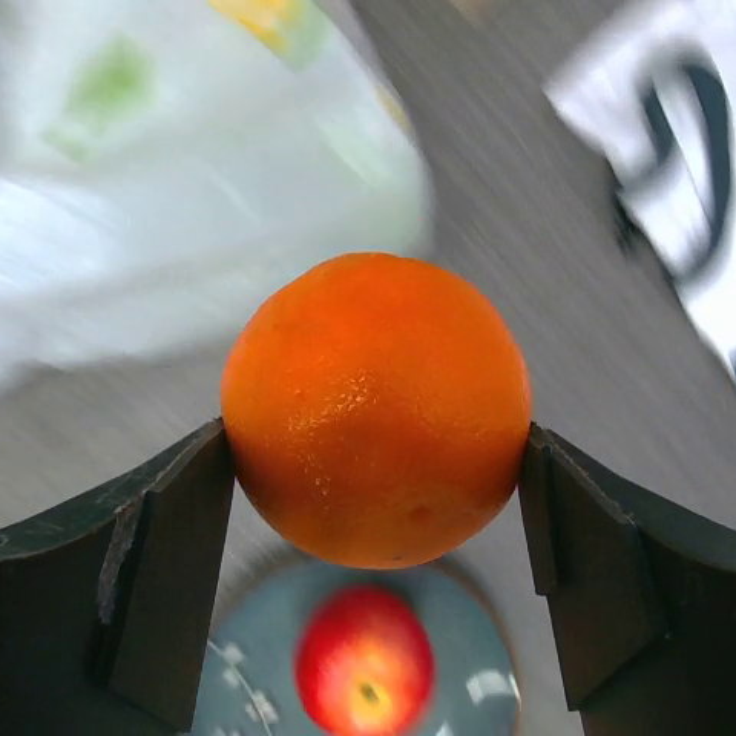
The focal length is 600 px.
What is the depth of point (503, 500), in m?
0.14
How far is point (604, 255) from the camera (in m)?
0.39
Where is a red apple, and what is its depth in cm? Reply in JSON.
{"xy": [364, 652], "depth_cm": 30.5}
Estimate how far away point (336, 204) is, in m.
0.36
